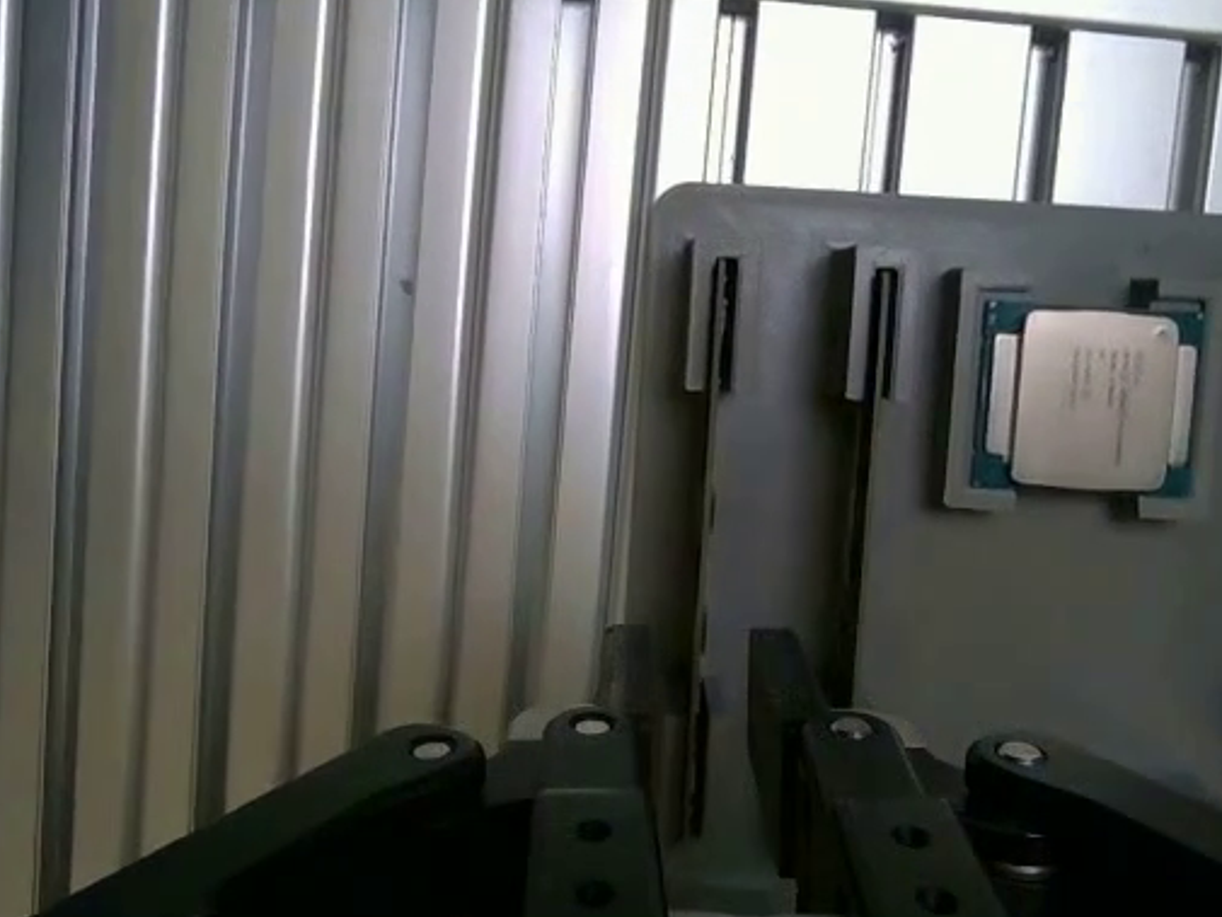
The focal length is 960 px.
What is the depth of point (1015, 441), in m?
0.224
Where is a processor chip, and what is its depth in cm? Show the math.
Location: (1094, 427)
Edge pixels: (1091, 490), (1102, 314)
Size in the image = sqrt((1102 - 1091)^2 + (490 - 314)^2) = 176 px
Physical size ≈ 4.2 cm
Distance = focal length * physical size / size in the image = 960 * 4.2 / 176 = 22.9 cm
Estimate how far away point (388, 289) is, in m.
0.244
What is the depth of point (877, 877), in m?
0.077
